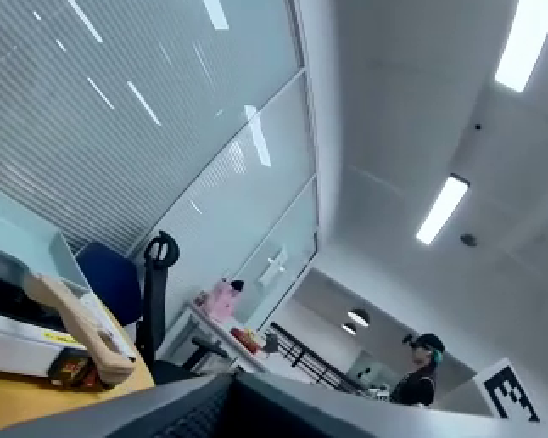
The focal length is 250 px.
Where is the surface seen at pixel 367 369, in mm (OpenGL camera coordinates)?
(1757, -2646, -4070)

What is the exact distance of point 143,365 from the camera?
17.58 inches

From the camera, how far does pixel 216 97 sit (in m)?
1.15

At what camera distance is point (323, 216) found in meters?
3.19

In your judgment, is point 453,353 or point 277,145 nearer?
point 277,145

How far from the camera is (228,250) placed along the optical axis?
1.80 metres

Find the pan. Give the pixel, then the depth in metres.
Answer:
(12, 236), 0.261 metres

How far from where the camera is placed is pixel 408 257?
132.32 inches

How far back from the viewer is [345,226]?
3.79 meters

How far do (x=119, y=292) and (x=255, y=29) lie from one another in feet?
4.60

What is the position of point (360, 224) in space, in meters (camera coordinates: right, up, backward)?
(1.213, -0.069, -3.560)

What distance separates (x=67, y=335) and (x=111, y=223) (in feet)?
2.76

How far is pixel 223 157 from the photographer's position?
1364mm

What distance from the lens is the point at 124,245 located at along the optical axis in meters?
1.05

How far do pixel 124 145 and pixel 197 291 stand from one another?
1163 mm

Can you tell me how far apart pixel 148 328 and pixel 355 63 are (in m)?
2.56

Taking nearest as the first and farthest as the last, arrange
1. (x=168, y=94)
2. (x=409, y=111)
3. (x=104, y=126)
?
(x=104, y=126)
(x=168, y=94)
(x=409, y=111)

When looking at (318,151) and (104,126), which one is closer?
(104,126)
